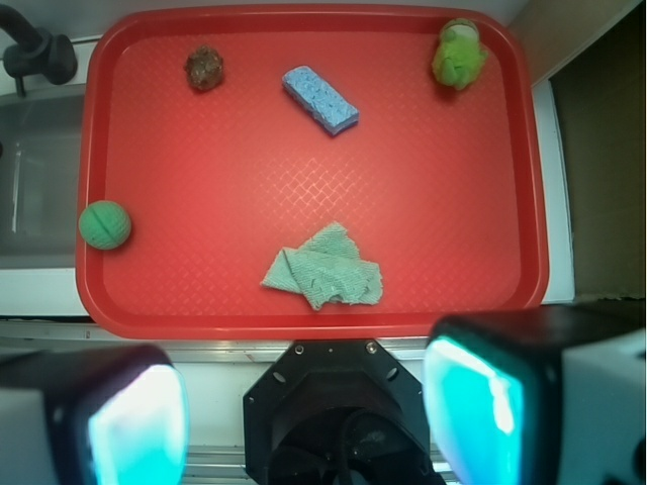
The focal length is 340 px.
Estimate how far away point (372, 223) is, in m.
0.293
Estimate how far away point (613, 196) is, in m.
0.256
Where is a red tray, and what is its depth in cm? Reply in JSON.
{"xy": [225, 176], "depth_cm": 29.3}
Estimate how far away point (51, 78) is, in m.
0.289
